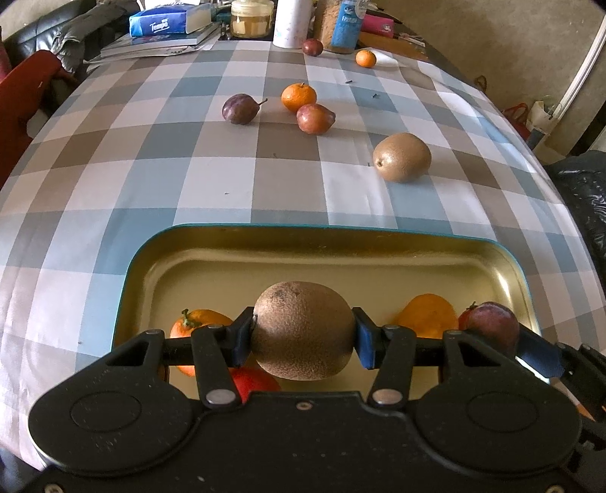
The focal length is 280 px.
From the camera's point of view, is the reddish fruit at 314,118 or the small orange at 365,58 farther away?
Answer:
the small orange
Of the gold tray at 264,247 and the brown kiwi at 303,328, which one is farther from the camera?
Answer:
the gold tray
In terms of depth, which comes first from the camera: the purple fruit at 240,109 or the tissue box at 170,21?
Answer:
the purple fruit
